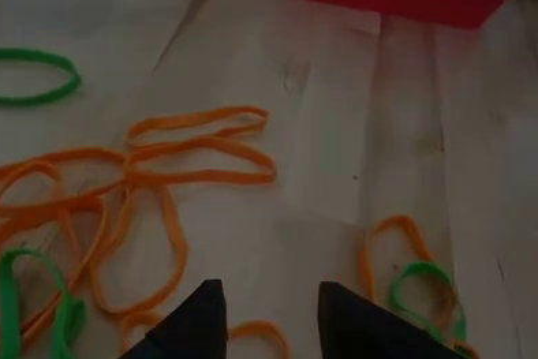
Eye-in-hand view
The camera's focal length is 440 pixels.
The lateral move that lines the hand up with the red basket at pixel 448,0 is 0.156 metres right.
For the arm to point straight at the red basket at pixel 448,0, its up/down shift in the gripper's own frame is 0.106 metres up.
